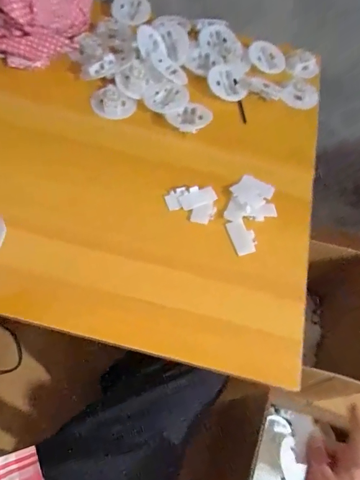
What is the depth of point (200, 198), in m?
0.47
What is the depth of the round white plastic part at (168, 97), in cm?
55.0
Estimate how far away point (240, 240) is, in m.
0.45
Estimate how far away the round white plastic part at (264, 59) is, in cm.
61.5
